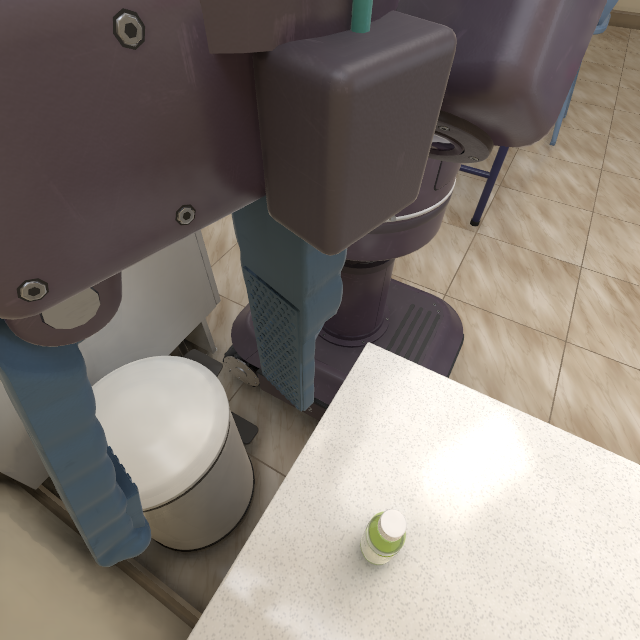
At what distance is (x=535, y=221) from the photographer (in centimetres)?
150.6

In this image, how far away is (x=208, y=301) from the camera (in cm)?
97.5

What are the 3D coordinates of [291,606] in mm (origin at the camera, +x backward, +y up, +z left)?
(-371, -276, 27)

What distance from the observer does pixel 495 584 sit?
38.4 centimetres

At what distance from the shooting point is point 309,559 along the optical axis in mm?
395

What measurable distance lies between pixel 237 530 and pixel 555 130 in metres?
2.140

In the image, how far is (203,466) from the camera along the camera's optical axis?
21.64 inches

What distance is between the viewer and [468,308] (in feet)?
4.002

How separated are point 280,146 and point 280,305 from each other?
8.7cm

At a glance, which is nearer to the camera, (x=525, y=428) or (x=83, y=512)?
(x=83, y=512)

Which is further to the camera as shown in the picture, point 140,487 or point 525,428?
point 140,487

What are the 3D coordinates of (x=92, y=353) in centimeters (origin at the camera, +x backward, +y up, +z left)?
(-71.5, -6.2, 42.2)

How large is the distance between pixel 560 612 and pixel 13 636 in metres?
0.452

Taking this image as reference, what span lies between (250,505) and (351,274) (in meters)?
0.544

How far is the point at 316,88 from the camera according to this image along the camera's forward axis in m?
0.057

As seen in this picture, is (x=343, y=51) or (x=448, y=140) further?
(x=448, y=140)

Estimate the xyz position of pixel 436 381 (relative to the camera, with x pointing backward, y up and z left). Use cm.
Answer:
(-52.8, -8.4, -16.0)

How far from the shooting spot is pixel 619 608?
37.3 cm

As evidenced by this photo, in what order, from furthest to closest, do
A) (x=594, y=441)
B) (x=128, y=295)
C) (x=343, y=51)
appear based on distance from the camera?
1. (x=594, y=441)
2. (x=128, y=295)
3. (x=343, y=51)

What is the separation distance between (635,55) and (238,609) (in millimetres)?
3928

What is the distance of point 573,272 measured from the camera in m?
1.328

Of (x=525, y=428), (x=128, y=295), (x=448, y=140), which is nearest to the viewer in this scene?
(x=448, y=140)

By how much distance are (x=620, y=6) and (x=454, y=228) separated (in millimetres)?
3279
